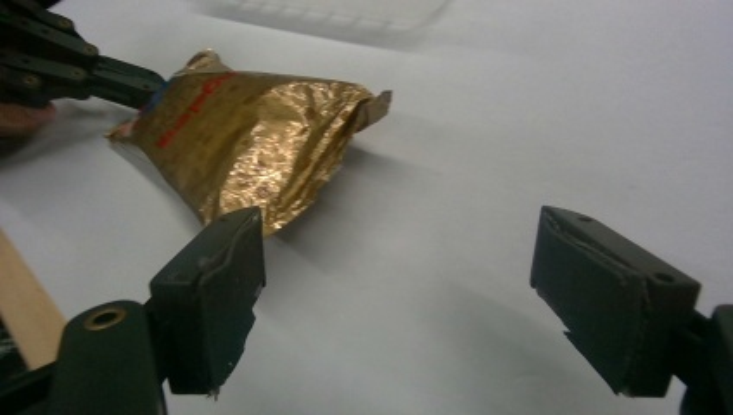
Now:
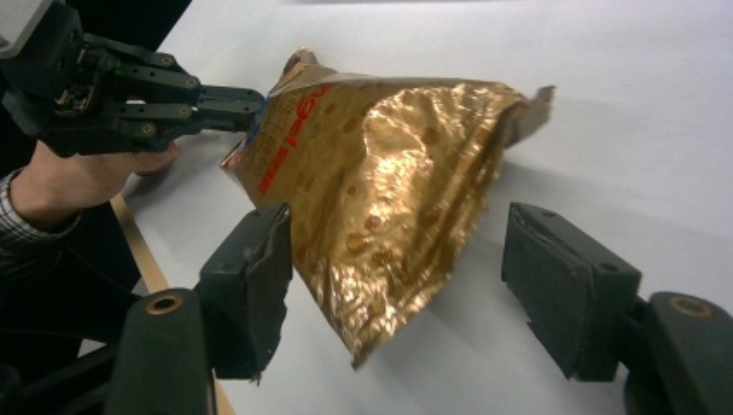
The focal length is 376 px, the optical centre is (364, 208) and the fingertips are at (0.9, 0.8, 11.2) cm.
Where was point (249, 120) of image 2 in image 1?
[147, 97]
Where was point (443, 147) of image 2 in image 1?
[317, 121]
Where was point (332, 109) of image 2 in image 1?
[235, 88]
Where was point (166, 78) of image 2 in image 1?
[61, 39]
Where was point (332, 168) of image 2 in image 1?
[230, 128]
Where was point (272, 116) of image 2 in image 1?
[176, 90]
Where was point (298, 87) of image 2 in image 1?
[204, 72]
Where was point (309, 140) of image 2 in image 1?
[212, 109]
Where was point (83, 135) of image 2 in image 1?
out of view
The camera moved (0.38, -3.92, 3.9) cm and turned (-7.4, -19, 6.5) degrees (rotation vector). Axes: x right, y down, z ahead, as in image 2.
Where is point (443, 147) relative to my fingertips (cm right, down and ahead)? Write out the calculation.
In image 1: (317, 121)
Lens distortion: small
Without the rotation = (317, 121) rotated by (7.4, 19, -6.5) degrees = (431, 65)
Shift in y = 65 − 147 = -82 px
Pixels from centre = 65 − 208 = -143 px
Depth = (focal length × move down − pixels from centre × move ahead) ÷ shift = (376 × (-3.92) − (-143) × 3.9) ÷ (-82) = (-1473.92 − (-557.7)) ÷ (-82) = -916.22 ÷ (-82) = 11.2 cm
Right of the camera = (x − centre x) × depth ÷ focal length = (443 − 364) × 11.2 ÷ 376 = 2.4 cm
Down from the camera = (y − centre y) × depth ÷ focal length = (147 − 208) × 11.2 ÷ 376 = -1.8 cm
Offset = (right, down, depth) − fingertips = (2.4, -1.8, 11.2) − (0.9, 0.8, 11.2) = (1.5, -2.6, 0.0) cm
Between the fingers? no
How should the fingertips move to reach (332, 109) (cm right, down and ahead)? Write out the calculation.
In image 1: (235, 88)
Lens distortion: small
Without the rotation = (235, 88) rotated by (7.4, 19, -6.5) degrees = (346, 50)
Shift in y = 50 − 109 = -59 px
Pixels from centre = 50 − 208 = -158 px
Depth = (focal length × move down − pixels from centre × move ahead) ÷ shift = (376 × (-3.92) − (-158) × 3.9) ÷ (-59) = (-1473.92 − (-616.2)) ÷ (-59) = -857.72 ÷ (-59) = 14.5 cm
Right of the camera = (x − centre x) × depth ÷ focal length = (332 − 364) × 14.5 ÷ 376 = -1.2 cm
Down from the camera = (y − centre y) × depth ÷ focal length = (109 − 208) × 14.5 ÷ 376 = -3.8 cm
Offset = (right, down, depth) − fingertips = (-1.2, -3.8, 14.5) − (0.9, 0.8, 11.2) = (-2.1, -4.6, 3.3) cm
Between the fingers? no
